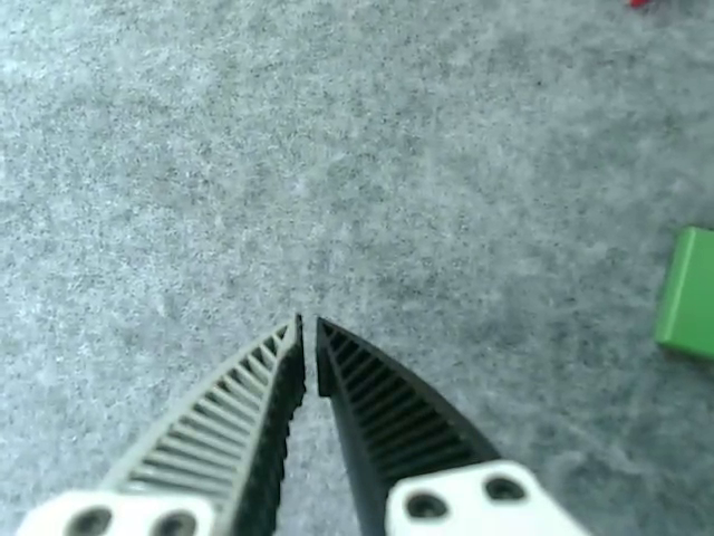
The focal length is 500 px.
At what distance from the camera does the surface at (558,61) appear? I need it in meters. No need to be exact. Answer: 0.16m
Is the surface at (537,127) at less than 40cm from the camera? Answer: Yes
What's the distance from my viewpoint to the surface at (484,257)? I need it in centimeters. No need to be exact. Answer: 15cm
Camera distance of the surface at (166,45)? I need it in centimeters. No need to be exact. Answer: 18cm
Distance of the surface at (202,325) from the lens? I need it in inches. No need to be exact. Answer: 6in
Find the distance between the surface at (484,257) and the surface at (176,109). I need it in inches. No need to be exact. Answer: 4in
